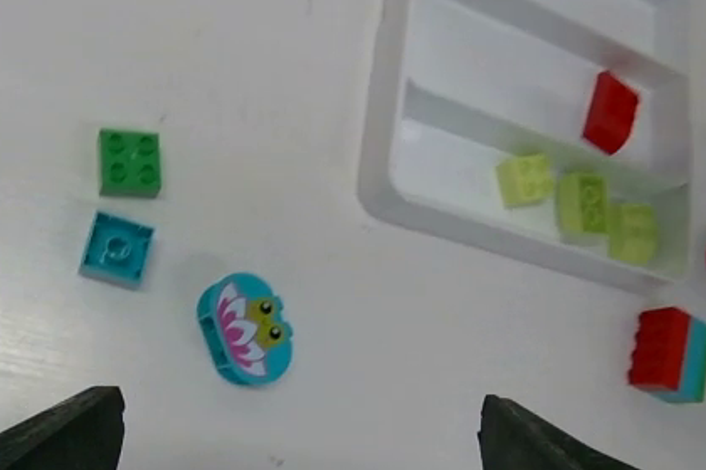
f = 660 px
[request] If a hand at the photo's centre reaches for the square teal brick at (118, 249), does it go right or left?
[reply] left
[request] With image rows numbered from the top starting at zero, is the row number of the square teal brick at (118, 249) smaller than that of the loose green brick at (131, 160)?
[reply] no
